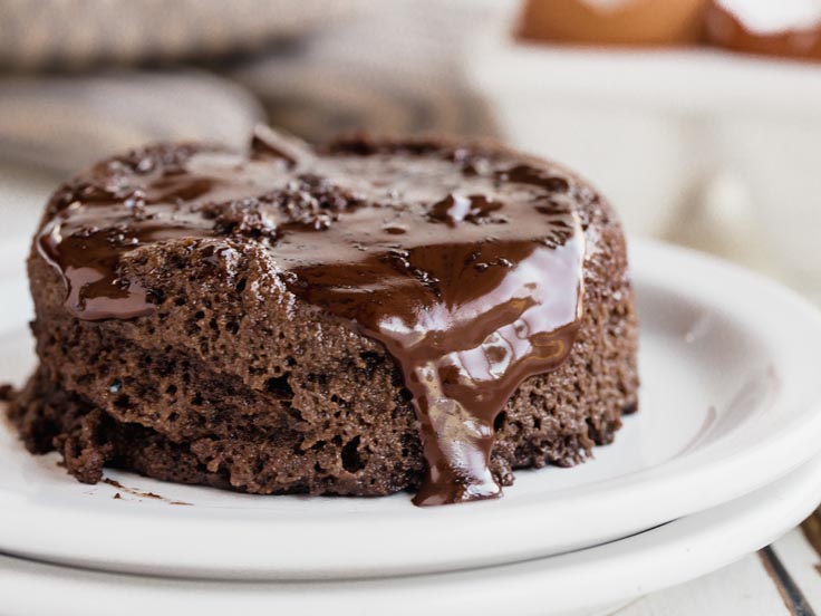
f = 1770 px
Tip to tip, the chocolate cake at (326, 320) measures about 78 mm.
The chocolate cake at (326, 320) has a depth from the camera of 222 mm.
